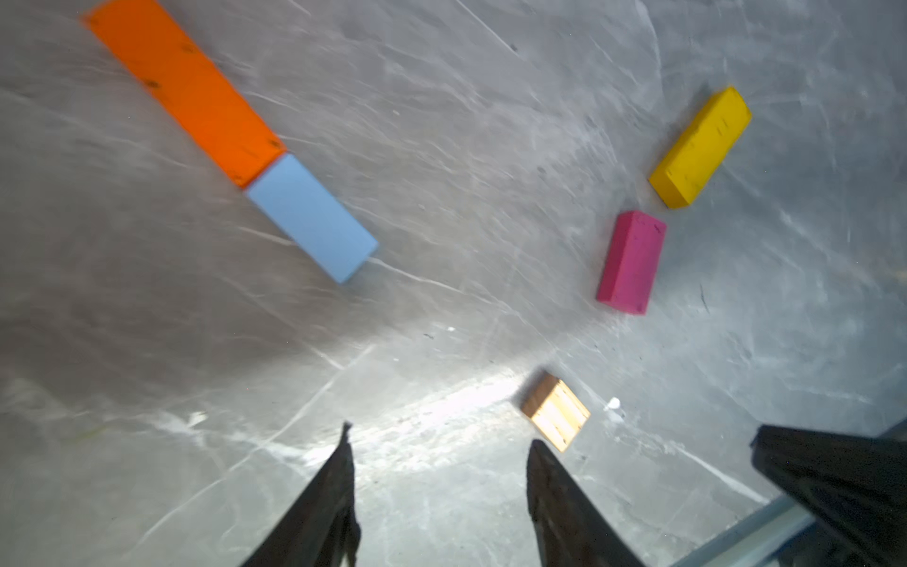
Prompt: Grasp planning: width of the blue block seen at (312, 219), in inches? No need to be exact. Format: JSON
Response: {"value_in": 1}

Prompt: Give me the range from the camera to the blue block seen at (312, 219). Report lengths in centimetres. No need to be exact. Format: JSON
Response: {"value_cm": 16}

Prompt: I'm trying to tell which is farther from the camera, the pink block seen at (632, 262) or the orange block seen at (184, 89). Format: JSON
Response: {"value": "pink block"}

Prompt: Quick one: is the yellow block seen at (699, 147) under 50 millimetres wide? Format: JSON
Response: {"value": true}

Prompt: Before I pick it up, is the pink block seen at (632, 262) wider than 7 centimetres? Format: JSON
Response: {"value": false}

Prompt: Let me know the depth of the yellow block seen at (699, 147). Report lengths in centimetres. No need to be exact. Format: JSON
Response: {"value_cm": 22}

